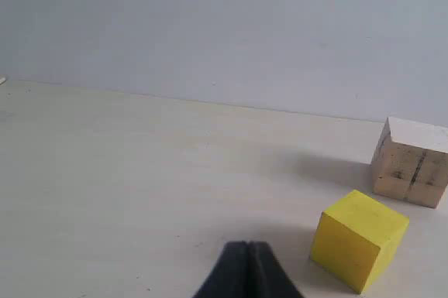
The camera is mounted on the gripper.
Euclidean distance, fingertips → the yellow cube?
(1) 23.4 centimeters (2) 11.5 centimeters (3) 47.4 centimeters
1
